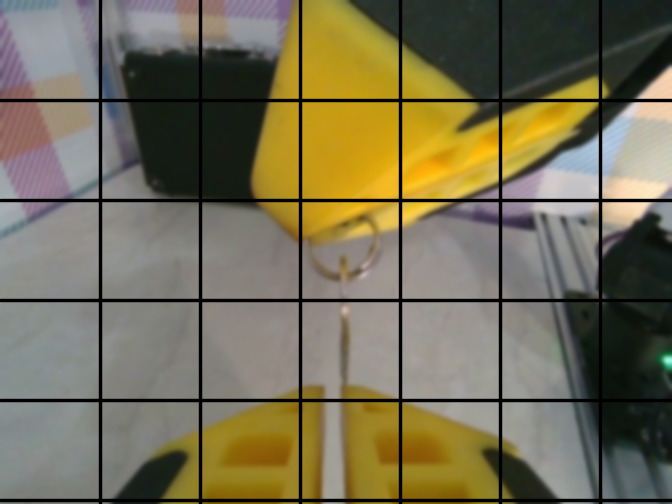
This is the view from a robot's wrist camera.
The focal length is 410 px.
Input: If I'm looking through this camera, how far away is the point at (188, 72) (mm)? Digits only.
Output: 532
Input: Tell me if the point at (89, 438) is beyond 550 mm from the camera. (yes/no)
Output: No.
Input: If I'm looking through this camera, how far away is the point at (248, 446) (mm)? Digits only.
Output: 71
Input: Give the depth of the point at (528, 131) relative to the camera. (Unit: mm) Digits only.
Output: 75
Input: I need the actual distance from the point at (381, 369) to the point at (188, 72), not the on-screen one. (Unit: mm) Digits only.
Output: 441
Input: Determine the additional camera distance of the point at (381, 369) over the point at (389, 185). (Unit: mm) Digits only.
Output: 324
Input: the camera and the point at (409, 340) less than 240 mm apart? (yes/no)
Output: No.
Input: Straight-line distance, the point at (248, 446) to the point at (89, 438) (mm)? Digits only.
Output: 329
